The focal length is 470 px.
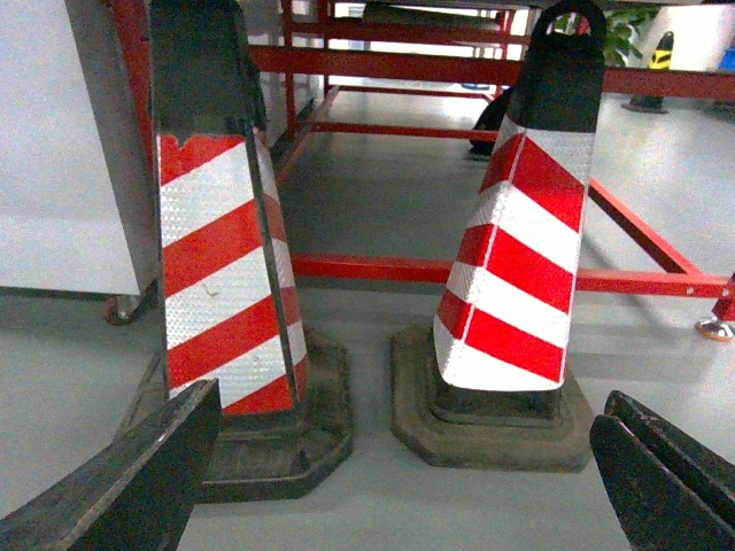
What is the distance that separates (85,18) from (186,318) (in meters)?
0.552

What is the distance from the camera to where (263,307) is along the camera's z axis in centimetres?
62.5

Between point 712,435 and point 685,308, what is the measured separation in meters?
0.482

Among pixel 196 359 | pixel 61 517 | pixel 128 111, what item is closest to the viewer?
pixel 61 517

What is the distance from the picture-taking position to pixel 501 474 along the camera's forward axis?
752mm

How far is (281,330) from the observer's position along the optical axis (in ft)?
2.117

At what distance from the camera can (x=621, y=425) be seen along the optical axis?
9.3 centimetres

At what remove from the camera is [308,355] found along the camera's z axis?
880 mm

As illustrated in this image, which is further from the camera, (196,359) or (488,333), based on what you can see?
(488,333)

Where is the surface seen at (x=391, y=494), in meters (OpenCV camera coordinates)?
(0.022, 0.322, 0.715)

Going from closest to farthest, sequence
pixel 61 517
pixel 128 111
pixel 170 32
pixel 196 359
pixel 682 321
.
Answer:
1. pixel 61 517
2. pixel 170 32
3. pixel 196 359
4. pixel 128 111
5. pixel 682 321

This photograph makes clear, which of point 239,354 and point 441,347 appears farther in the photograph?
point 441,347

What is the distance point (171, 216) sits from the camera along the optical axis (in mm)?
563

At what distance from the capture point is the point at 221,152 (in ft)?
1.767

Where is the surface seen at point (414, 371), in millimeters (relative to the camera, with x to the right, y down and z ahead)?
(73, 166, 912)

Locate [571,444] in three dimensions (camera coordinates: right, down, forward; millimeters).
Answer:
(328, 266, 773)

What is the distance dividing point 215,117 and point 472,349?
501 millimetres

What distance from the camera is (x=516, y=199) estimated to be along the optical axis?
0.646 metres

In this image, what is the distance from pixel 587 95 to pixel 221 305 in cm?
55.5

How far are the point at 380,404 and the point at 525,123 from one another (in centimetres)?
54.7

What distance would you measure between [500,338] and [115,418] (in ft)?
2.191

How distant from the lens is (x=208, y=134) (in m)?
0.530

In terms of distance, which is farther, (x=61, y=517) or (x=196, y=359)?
(x=196, y=359)
